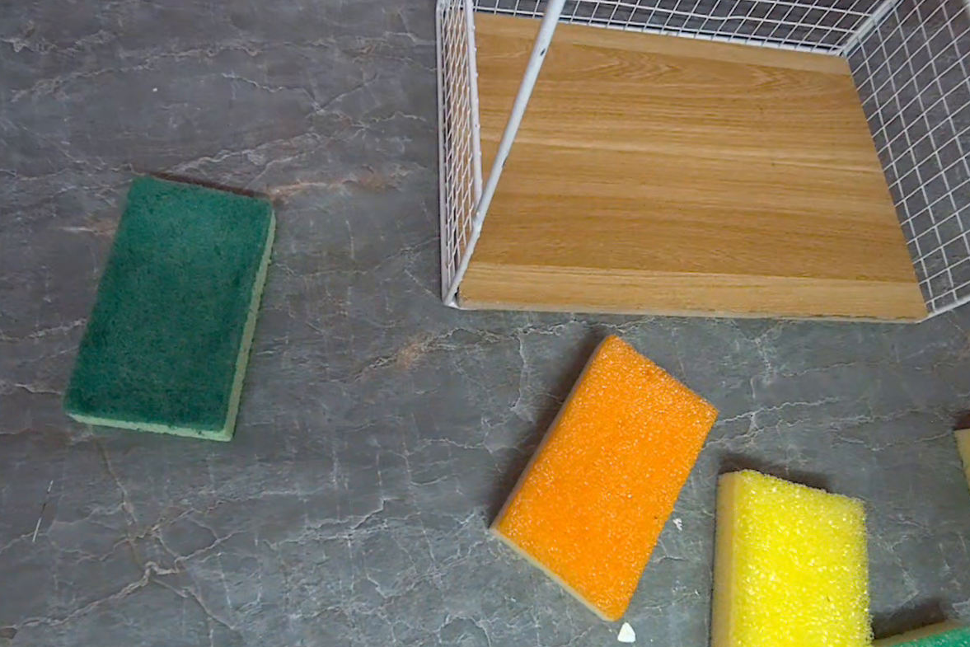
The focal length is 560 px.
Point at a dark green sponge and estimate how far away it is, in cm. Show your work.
Pixel: (171, 311)
Opposite edges: (146, 431), (197, 184)
Size in the image = √((197 − 146)² + (431 − 184)²) = 252 px
Real size ≈ 11.8 cm
Depth = focal length × real size ÷ size in the image = 560 × 11.8 ÷ 252 = 26.2 cm
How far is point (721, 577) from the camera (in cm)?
27.7
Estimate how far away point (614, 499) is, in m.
0.268
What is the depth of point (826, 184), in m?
0.356
